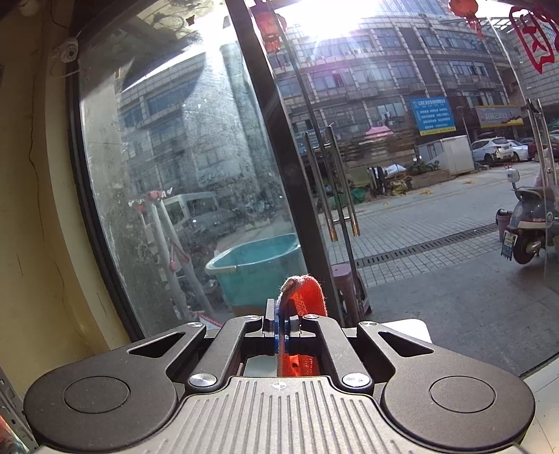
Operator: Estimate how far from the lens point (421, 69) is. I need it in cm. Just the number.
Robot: 444.3
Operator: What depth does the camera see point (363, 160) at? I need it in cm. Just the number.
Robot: 561.4
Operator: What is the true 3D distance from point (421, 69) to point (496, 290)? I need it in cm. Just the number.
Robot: 548.7
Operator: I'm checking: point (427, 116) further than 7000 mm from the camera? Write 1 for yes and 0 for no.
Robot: 0
